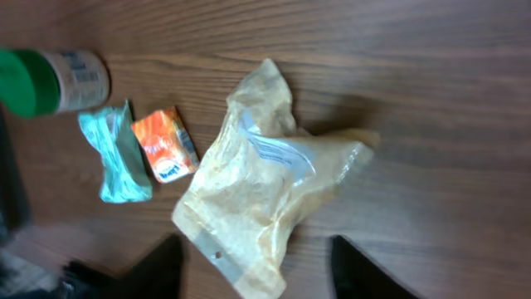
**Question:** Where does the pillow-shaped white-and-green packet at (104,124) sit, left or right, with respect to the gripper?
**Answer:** left

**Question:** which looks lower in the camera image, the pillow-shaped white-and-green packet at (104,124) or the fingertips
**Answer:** the fingertips

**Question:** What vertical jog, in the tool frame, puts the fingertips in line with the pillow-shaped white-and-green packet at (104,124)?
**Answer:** 3.5 centimeters down

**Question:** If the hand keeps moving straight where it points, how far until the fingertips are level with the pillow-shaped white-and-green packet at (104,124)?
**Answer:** around 22.8 centimeters

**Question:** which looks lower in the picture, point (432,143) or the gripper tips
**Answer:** the gripper tips

